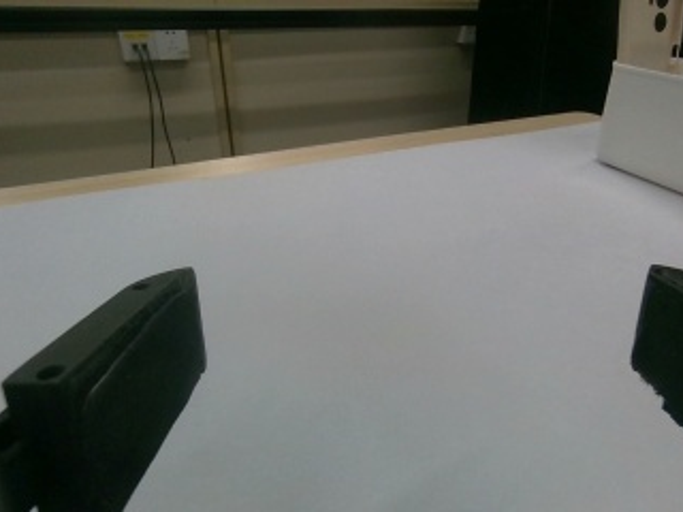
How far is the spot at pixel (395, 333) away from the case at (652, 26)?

About 41.5 centimeters

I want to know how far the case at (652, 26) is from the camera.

About 42.1 centimeters

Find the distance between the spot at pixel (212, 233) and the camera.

About 32.5 centimeters

